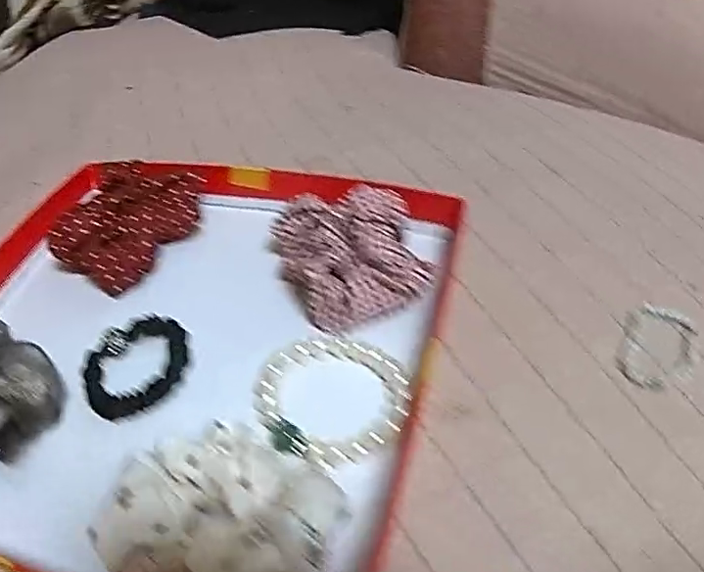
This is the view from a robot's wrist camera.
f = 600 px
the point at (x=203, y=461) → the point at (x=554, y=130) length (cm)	42.5
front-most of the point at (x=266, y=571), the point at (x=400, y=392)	point at (x=266, y=571)
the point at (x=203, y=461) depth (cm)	19.8
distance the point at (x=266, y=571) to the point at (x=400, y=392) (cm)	11.9
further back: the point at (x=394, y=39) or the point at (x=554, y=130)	point at (x=394, y=39)
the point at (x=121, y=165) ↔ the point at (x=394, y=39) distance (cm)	42.7
